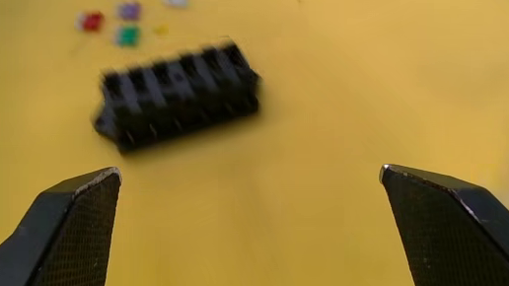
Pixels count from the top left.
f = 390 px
Q: Does a 3.2 cm opening suffice to grasp the fuse box across its width? (Y/N)
A: N
Q: How long is the fuse box, measured along its longest visible side? [centimetres] Roughly is fine.
A: It comes to about 10 cm.
